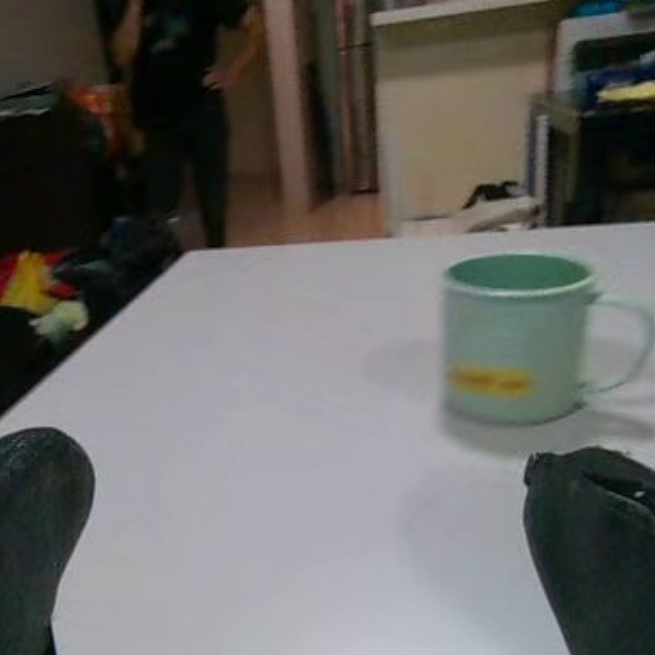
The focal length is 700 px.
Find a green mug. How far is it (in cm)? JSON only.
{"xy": [514, 306], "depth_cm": 36.4}
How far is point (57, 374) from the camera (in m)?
0.576
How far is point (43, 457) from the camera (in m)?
0.087
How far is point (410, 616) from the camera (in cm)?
28.9
